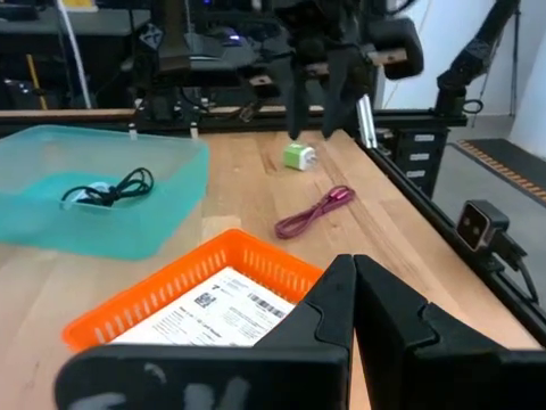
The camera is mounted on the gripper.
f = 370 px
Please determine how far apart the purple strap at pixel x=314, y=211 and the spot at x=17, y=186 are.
390 mm

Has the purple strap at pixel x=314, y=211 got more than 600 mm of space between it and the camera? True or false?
false

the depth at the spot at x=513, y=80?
3343 mm

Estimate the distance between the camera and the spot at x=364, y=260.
98 mm

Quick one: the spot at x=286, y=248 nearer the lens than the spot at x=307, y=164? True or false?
true

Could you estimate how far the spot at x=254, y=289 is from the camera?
305 mm

